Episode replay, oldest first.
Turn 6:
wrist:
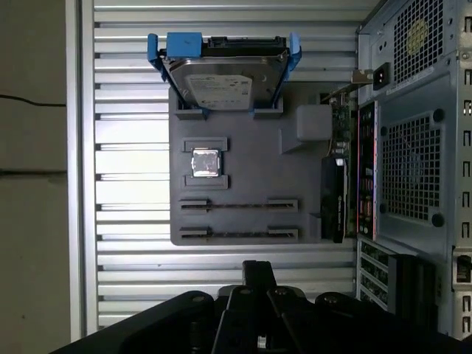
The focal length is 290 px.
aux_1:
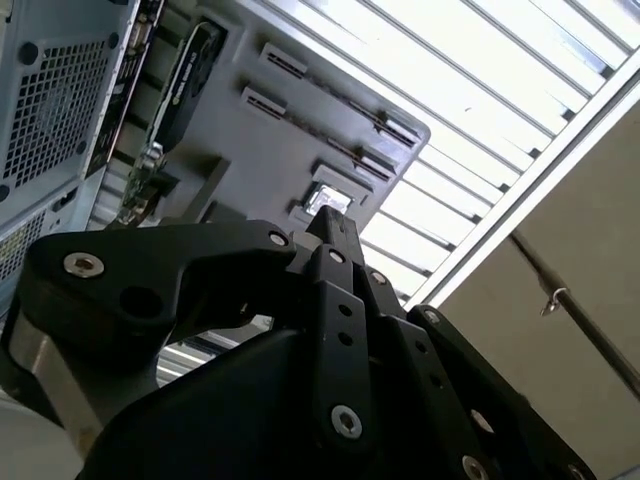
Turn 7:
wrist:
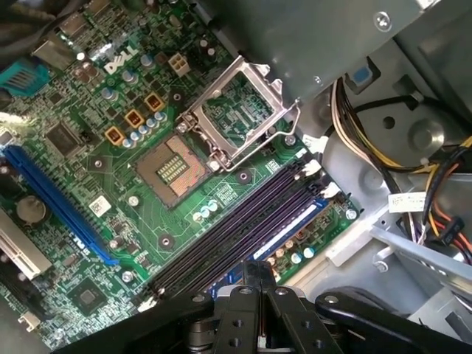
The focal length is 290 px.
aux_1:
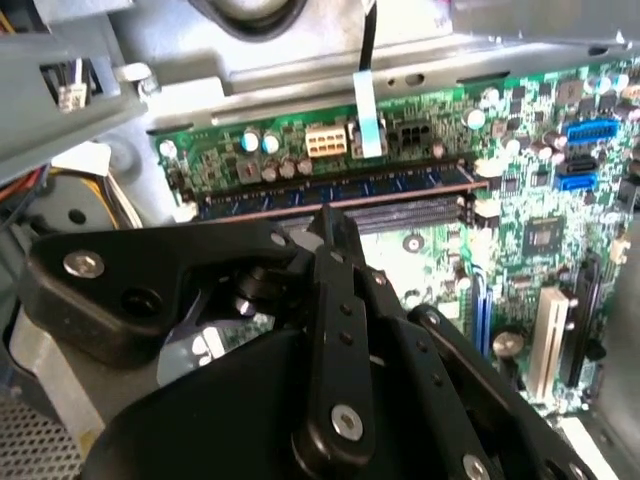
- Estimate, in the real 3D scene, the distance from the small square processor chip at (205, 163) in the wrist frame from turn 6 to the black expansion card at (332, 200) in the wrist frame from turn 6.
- My estimate is 154 millimeters.
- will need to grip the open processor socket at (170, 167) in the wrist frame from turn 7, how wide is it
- Just about 39 millimeters.
